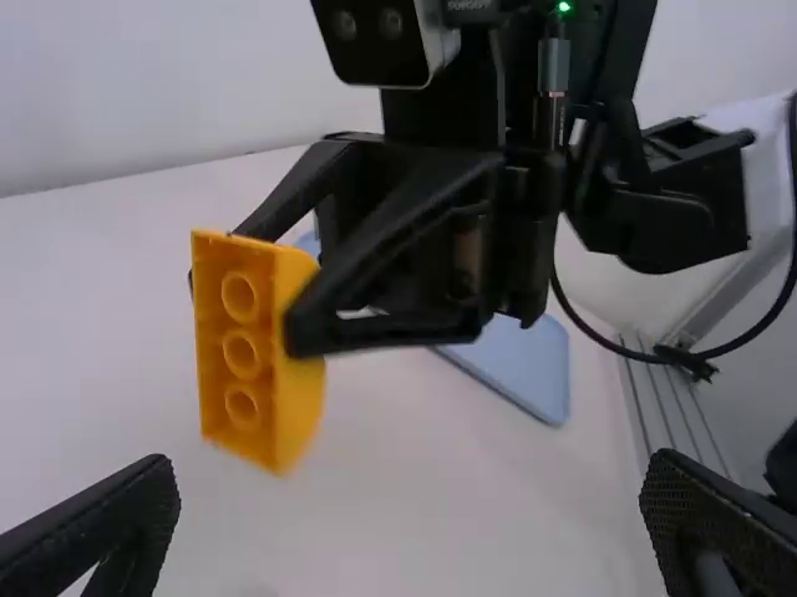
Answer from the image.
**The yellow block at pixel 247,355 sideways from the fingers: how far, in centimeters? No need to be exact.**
Estimate: 4cm left.

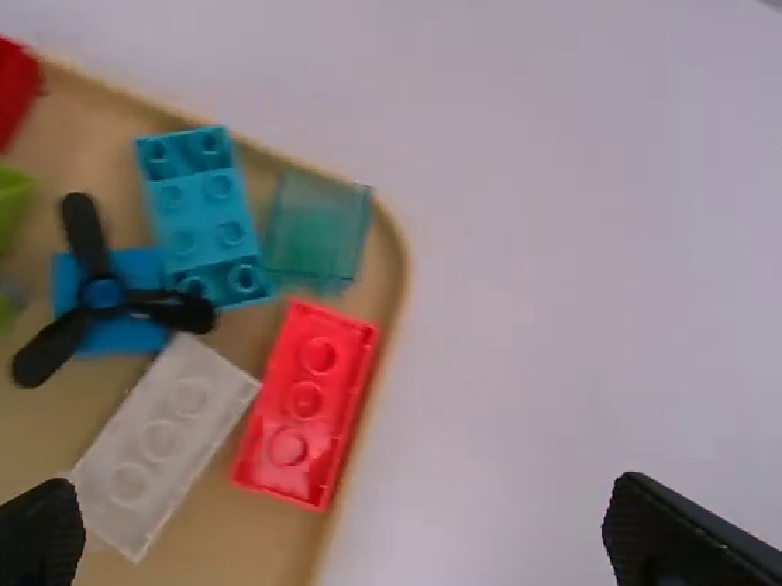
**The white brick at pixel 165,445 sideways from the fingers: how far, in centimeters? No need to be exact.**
Estimate: 6cm left.

